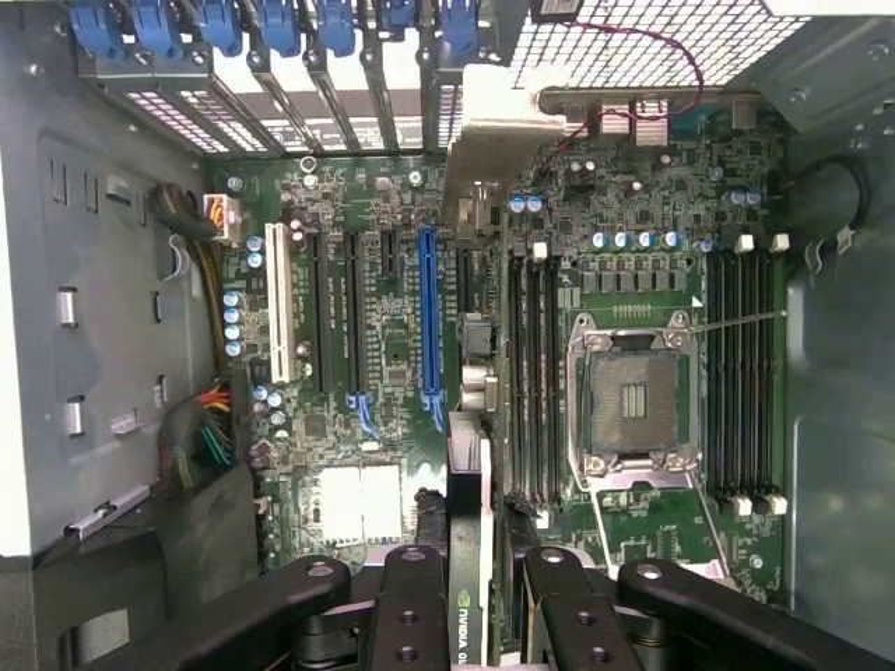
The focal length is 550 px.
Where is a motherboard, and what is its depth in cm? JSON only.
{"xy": [620, 278], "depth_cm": 30.8}
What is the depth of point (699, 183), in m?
0.31
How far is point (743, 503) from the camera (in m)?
0.30
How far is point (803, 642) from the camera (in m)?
0.08
